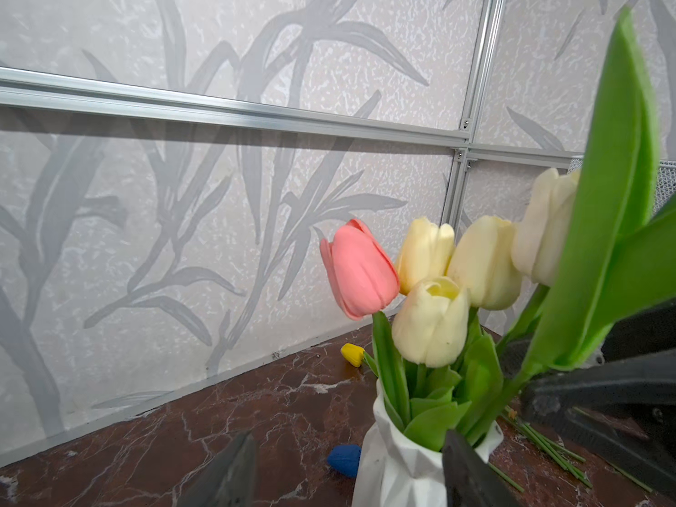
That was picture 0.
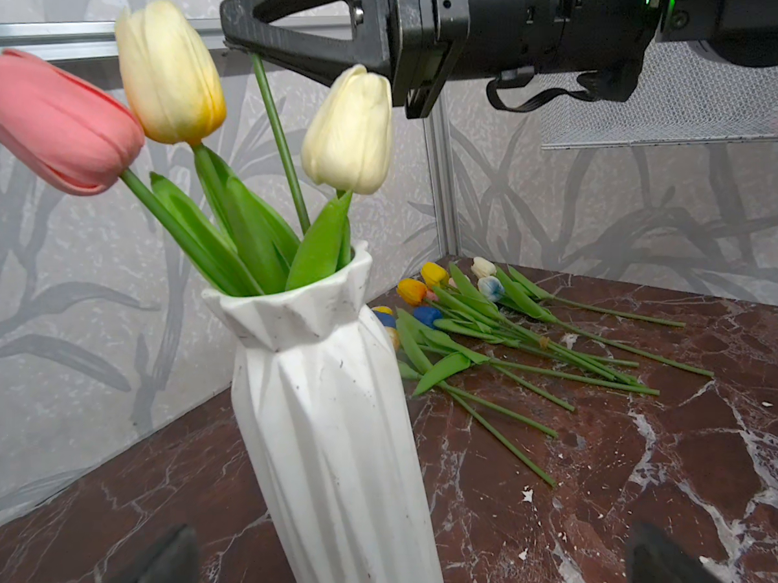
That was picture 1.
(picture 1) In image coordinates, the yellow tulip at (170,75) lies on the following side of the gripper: left.
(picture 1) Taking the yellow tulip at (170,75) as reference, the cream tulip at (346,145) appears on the right side in the photo.
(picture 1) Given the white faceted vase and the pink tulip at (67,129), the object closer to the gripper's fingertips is the white faceted vase.
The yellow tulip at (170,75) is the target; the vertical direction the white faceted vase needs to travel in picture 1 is up.
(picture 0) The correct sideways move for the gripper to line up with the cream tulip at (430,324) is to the right.
